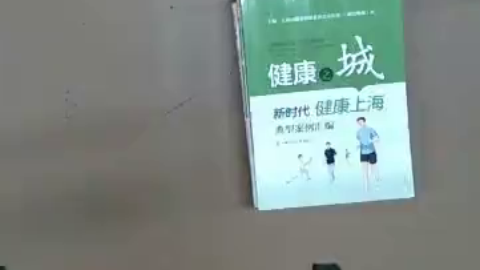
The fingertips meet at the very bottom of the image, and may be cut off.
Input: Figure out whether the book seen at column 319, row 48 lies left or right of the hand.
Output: Right.
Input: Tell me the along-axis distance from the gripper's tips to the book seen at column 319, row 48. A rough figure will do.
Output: 0.41 m.
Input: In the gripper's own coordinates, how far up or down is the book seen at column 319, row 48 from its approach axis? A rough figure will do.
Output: Up: 0.05 m.
